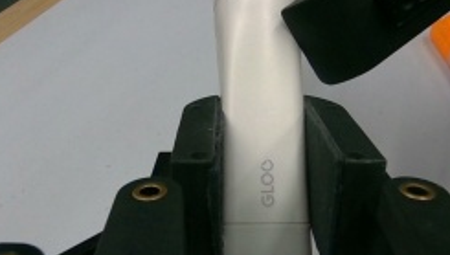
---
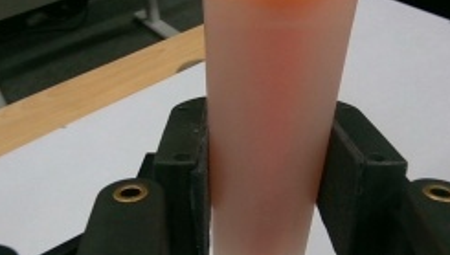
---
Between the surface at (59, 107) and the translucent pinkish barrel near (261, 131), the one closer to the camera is the translucent pinkish barrel near (261, 131).
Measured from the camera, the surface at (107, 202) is 7.1 centimetres away.
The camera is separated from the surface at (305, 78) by 7.4 centimetres.
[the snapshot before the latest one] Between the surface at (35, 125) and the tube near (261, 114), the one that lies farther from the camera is the surface at (35, 125).
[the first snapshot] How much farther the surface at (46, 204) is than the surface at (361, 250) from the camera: 14.8 centimetres.
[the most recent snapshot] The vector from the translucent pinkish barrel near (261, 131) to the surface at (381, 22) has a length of 41.8 centimetres.
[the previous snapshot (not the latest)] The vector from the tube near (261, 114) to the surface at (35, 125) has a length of 23.9 centimetres.
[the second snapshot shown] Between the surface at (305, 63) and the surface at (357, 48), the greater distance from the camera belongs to the surface at (357, 48).
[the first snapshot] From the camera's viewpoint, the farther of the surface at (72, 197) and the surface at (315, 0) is the surface at (72, 197).
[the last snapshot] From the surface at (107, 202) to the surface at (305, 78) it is 4.3 centimetres.
